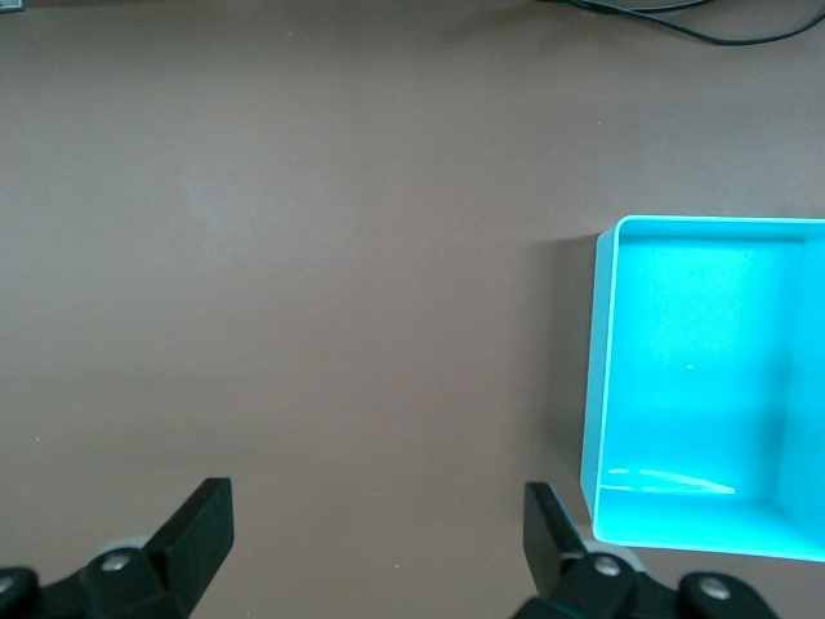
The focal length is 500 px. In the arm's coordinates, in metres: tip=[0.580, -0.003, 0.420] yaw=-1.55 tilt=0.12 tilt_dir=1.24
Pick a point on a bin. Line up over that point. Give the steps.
Bin: at (606, 387)
Where the gripper would land: (443, 334)
Error right in the picture ≈ 0.159 m
Error up in the picture ≈ -0.037 m
Picture right, in the arm's axes = (cos(yaw), sin(yaw)) = (cos(-1.55), sin(-1.55)) = (0.021, -1.000)
Picture up, in the arm's axes = (-sin(yaw), cos(yaw)) = (1.000, 0.021)
Move = error right × picture right + error up × picture up = 0.159 × (0.021, -1.000) + (-0.037) × (1.000, 0.021) = (-0.034, -0.160) m
New position = tip + move = (0.580, -0.003) + (-0.034, -0.160) = (0.546, -0.163) m
Distance to move = √((-0.034)² + (-0.160)²) = 0.164 m
Lined up before the move (within 0.02 m)? 0.164 ≥ 0.02, so no
